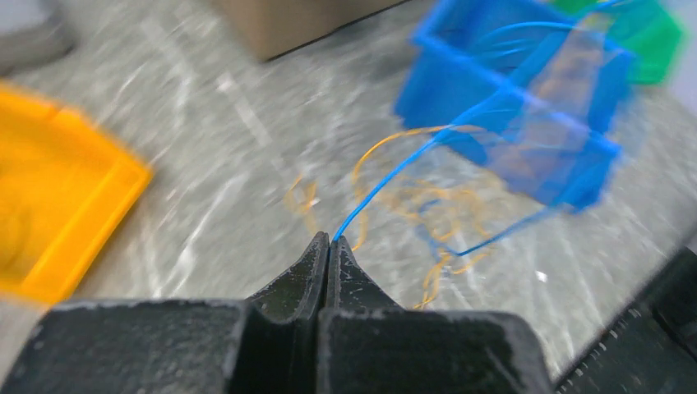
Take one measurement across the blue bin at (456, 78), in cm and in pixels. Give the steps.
True span ≈ 20.1 cm
Edges: (416, 33), (620, 150)
Span in pixels = √((620 − 416)² + (150 − 33)²) = 235 px
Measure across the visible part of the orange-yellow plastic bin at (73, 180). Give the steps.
True span ≈ 12.4 cm
Edges: (75, 112), (75, 288)
Span in pixels = 288 − 112 = 176 px
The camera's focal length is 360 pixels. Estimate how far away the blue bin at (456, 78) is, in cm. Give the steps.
Depth = focal length × true span ÷ span in pixels = 360 × 20.1 ÷ 235 = 30.8 cm
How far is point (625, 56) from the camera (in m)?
0.36
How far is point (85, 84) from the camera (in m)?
0.34
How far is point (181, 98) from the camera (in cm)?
35.9
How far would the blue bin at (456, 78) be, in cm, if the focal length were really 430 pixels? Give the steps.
Depth = focal length × true span ÷ span in pixels = 430 × 20.1 ÷ 235 = 36.8 cm
